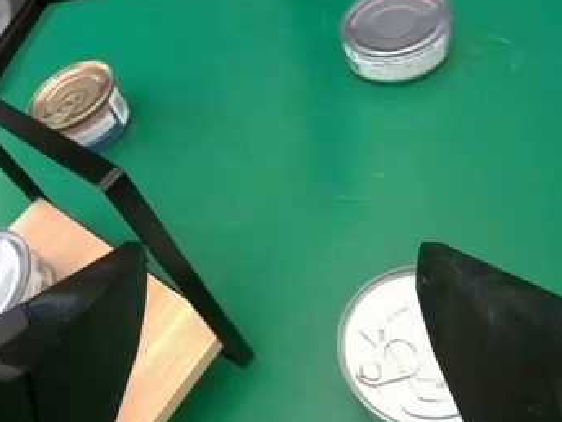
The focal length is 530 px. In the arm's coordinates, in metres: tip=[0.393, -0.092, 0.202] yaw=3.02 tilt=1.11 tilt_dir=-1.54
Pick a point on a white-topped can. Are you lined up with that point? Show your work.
White-topped can: at (407, 368)
Spot straight below the gripper: below the picture
Error right in the picture ≈ 0.026 m
Error up in the picture ≈ 0.046 m
Picture right, in the arm's axes = (cos(yaw), sin(yaw)) = (cos(3.02), sin(3.02)) = (-0.993, 0.121)
Picture up, in the arm's axes = (-sin(yaw), cos(yaw)) = (-0.121, -0.993)
Move = error right × picture right + error up × picture up = 0.026 × (-0.993, 0.121) + 0.046 × (-0.121, -0.993) = (-0.031, -0.043) m
Target = tip + move = (0.393, -0.092) + (-0.031, -0.043) = (0.362, -0.135) m
Length of the move = √((-0.031)² + (-0.043)²) = 0.053 m
Lined up (within 0.02 m)? 0.053 ≥ 0.02, so no
